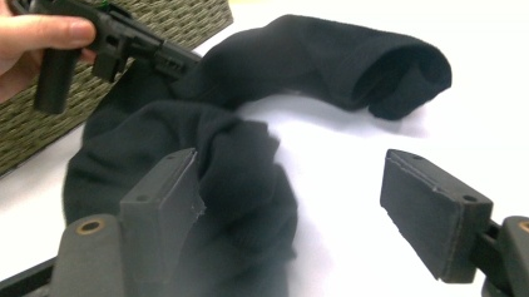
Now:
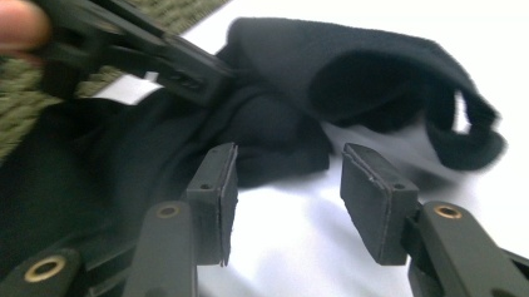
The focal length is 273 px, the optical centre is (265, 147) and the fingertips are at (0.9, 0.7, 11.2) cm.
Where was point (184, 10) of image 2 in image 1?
[200, 30]
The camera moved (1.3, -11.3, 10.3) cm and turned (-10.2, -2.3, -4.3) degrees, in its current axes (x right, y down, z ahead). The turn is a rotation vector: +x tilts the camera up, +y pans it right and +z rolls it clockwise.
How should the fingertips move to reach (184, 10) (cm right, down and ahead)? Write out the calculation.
Same point in image 1: (200, 30)
Lens distortion: small
With the camera's turn undone = (200, 30) rotated by (10.2, 2.3, 4.3) degrees = (217, -36)
Parallax in y = -36 - 10 = -46 px
Pixels from centre = -36 - 147 = -183 px
Depth = (focal length · move down - pixels from centre · move ahead) / parallax = (273 · (-11.3) - (-183) · 10.3) / (-46) = (-3084.9 - (-1884.9)) / (-46) = -1200 / (-46) = 26.1 cm
Right of the camera = (x - centre x) · depth / focal length = (184 - 265) · 26.1 / 273 = -7.7 cm
Down from the camera = (y - centre y) · depth / focal length = (10 - 147) · 26.1 / 273 = -13.1 cm
From the fingertips = (right, down, depth) - fingertips = (-7.7, -13.1, 26.1) - (0.9, 0.7, 11.2) = (-8.6, -13.8, 14.9) cm
If I closed now, would that point be between the fingertips? no
